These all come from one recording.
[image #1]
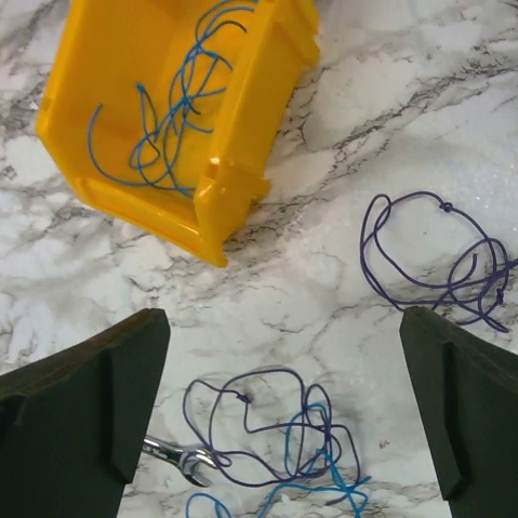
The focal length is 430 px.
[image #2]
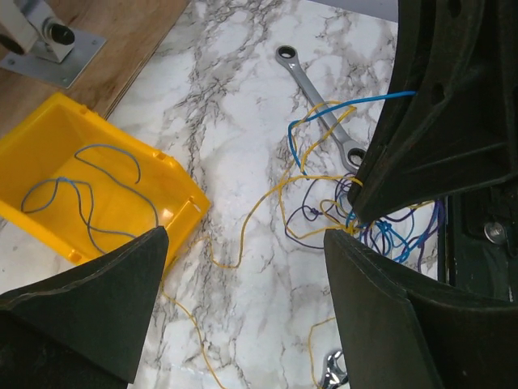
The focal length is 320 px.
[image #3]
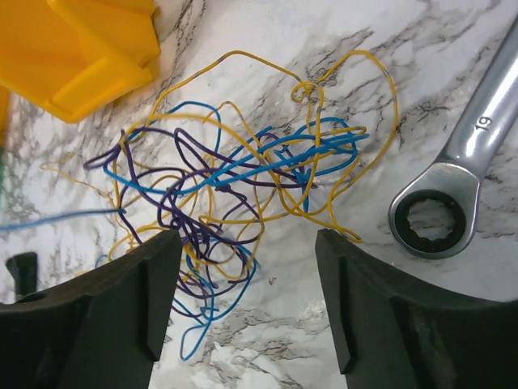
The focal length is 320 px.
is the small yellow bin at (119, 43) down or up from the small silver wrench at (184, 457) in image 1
Up

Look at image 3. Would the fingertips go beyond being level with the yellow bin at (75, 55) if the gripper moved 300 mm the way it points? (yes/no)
Yes

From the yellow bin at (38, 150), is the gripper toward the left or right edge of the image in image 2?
Right

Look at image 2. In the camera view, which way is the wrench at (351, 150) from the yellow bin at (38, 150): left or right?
Right

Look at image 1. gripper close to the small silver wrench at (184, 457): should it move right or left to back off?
Right

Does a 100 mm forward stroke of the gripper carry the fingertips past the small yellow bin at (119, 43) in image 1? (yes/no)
No

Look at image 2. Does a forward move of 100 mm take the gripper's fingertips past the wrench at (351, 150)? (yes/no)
No

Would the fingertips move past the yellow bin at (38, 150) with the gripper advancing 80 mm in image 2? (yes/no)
No

